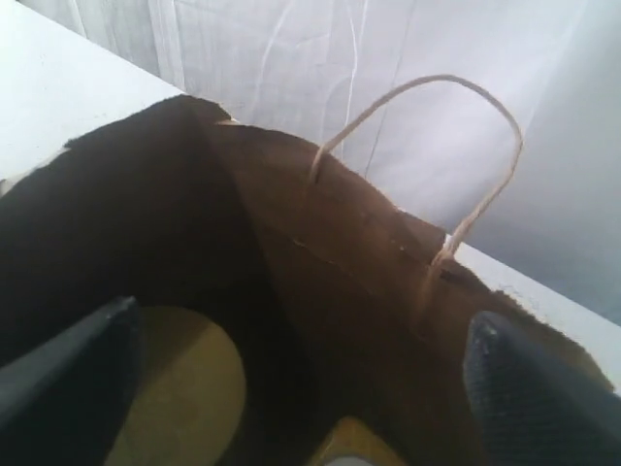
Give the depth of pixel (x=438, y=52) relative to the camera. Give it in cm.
49 cm
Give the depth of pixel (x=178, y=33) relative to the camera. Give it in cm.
67 cm
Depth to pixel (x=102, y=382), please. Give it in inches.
4 in
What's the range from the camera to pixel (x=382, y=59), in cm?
53 cm
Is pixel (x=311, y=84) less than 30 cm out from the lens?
no
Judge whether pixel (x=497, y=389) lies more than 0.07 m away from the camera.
yes
